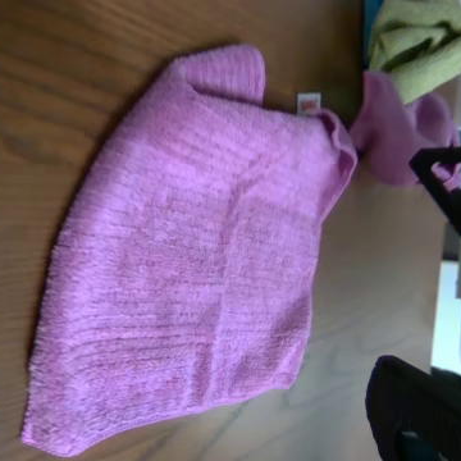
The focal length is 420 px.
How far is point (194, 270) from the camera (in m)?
0.29
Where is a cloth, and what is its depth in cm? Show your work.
Pixel: (176, 319)
Edge pixels: (145, 424), (248, 46)
Apparent span = √((248 - 145)² + (424 - 46)²) = 392 px
Actual span ≈ 26.8 cm
Depth = focal length × actual span / apparent span = 420 × 26.8 / 392 = 28.7 cm
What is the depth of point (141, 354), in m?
0.26
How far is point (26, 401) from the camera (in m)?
0.21
